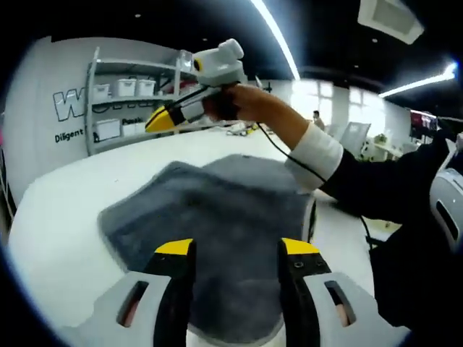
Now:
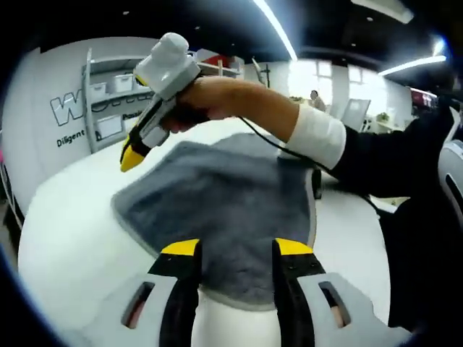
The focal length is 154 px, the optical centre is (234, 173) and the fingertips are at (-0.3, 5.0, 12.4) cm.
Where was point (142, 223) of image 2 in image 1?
[127, 249]
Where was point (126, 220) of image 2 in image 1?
[111, 243]
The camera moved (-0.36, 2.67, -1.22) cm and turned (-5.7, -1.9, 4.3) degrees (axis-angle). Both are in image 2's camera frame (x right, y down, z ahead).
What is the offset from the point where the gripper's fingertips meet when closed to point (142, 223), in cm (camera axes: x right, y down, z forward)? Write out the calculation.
In image 1: (127, 249)
Lens distortion: too large to triangulate
Estimated depth: about 17.7 cm
Right of the camera: about -12.7 cm
Down from the camera: about 7.0 cm
From the fingertips = (right, down, depth) - fingertips = (-12.7, 7.0, 17.7) - (-0.3, 5.0, 12.4) = (-12.4, 2.0, 5.3) cm
Between the fingers? no
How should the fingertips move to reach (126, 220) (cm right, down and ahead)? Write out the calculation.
In image 1: (111, 243)
Lens distortion: too large to triangulate
Estimated depth: about 18.0 cm
Right of the camera: about -16.1 cm
Down from the camera: about 7.1 cm
From the fingertips = (right, down, depth) - fingertips = (-16.1, 7.1, 18.0) - (-0.3, 5.0, 12.4) = (-15.8, 2.1, 5.6) cm
Between the fingers? no
